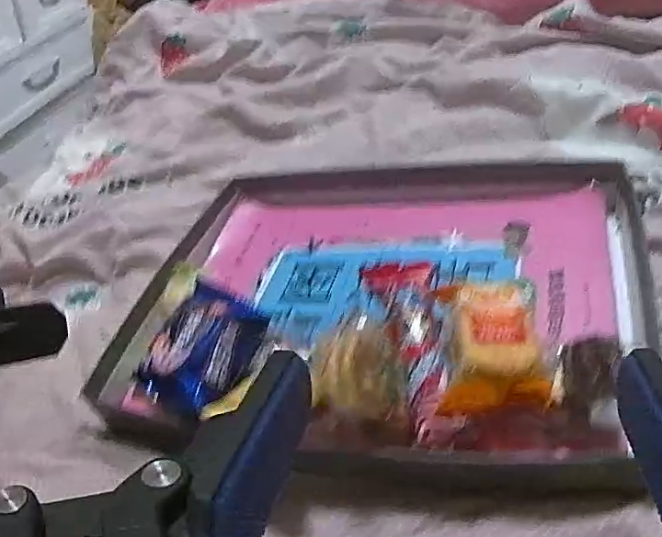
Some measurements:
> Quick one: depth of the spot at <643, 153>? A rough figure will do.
The camera is 37cm from the spot at <643, 153>.
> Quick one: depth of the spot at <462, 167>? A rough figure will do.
The camera is 39cm from the spot at <462, 167>.
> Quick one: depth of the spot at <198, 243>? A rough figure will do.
The camera is 42cm from the spot at <198, 243>.
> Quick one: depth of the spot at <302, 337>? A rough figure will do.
The camera is 34cm from the spot at <302, 337>.
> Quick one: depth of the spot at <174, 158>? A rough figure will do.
The camera is 54cm from the spot at <174, 158>.
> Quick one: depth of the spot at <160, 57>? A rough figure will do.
The camera is 77cm from the spot at <160, 57>.
